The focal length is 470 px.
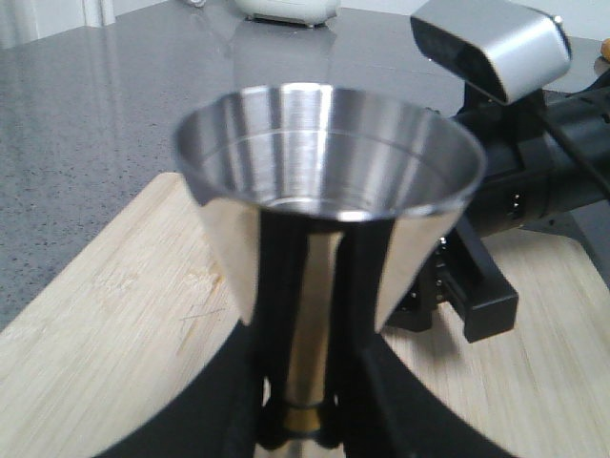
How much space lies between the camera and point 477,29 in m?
0.17

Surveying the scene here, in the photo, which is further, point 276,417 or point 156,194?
point 156,194

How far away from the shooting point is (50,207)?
30.6cm

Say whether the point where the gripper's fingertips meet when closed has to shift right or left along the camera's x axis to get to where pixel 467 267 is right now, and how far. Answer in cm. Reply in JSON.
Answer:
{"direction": "right", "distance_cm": 6.2}

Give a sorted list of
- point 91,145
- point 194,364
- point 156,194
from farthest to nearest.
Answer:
point 91,145, point 156,194, point 194,364

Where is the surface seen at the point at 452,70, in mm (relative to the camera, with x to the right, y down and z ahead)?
(63, -60, 204)

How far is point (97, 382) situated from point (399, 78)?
594mm

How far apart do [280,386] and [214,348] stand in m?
0.11

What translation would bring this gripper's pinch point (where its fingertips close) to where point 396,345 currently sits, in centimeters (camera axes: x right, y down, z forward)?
(4.1, 2.7, 9.1)

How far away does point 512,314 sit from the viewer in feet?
0.58

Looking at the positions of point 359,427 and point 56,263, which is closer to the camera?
point 359,427

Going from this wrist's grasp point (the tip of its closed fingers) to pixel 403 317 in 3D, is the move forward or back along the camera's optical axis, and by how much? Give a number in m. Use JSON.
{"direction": "forward", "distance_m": 0.083}

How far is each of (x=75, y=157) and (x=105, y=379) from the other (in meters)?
0.24

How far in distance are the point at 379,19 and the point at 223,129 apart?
1.14 m

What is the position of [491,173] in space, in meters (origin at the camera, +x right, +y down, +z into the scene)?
(0.082, -0.016, 0.209)

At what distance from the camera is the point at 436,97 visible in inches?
24.08

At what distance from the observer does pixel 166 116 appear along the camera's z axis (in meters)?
0.46

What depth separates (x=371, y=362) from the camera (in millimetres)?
88

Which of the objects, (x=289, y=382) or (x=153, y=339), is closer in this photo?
(x=289, y=382)

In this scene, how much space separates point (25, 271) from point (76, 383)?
0.339 feet

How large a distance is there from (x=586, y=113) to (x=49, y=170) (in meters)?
0.34

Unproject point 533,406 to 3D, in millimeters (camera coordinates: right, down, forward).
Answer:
(90, 78, 188)

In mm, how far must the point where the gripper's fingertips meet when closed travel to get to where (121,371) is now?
100

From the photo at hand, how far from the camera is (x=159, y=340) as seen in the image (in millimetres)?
197

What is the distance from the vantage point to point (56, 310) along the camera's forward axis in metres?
0.20

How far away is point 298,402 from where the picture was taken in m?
0.09

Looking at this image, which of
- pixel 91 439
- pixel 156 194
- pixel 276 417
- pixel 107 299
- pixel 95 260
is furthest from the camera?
pixel 156 194
